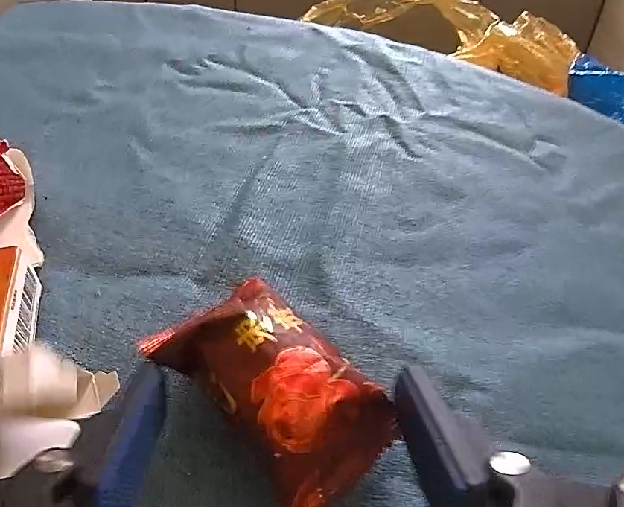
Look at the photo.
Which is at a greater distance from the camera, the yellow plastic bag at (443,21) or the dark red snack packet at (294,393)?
the yellow plastic bag
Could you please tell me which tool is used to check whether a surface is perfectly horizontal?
A spirit level
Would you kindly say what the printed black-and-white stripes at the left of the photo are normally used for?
Scanning to identify a product
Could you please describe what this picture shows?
A shiny dark red packet with yellow characters lies between two gripper fingers on a blue-grey cloth, with torn packaging at the left and yellow and blue plastic at the back.
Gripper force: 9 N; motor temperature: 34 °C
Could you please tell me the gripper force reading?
9 N
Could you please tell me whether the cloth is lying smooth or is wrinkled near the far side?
The cloth is wrinkled near the far side.
